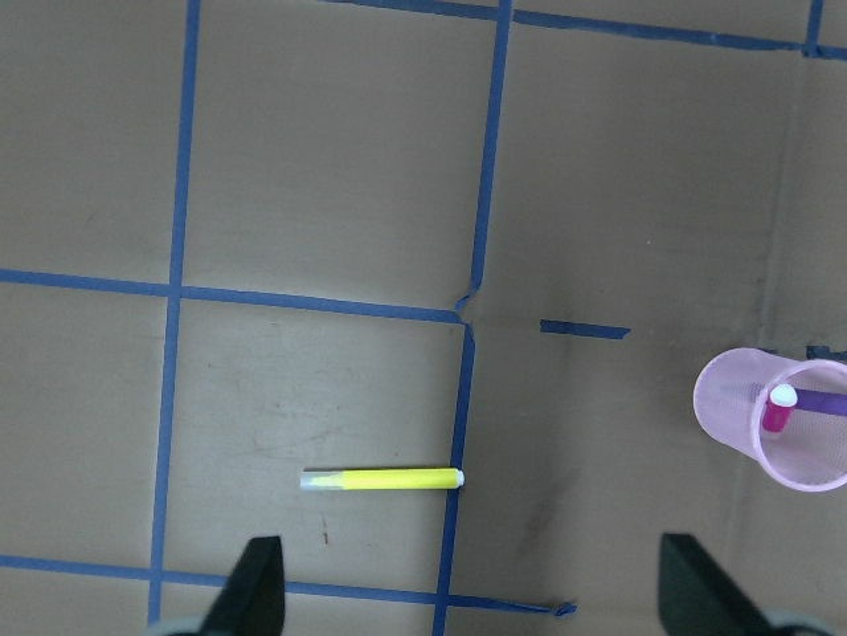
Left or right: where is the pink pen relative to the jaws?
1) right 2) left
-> 1)
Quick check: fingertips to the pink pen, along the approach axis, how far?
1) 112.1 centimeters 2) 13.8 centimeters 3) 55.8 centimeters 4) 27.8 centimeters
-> 4)
